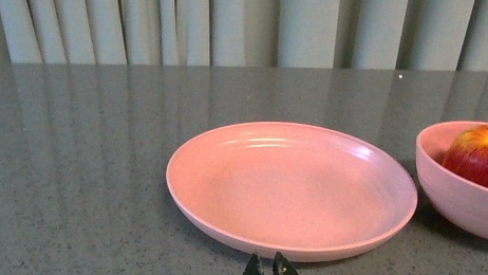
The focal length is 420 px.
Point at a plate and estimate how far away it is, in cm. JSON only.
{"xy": [288, 185], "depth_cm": 36.4}
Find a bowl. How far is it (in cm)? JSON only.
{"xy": [486, 206], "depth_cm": 26.9}
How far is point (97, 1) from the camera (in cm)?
65.9
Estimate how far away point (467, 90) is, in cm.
63.2
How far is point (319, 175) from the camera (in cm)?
37.9
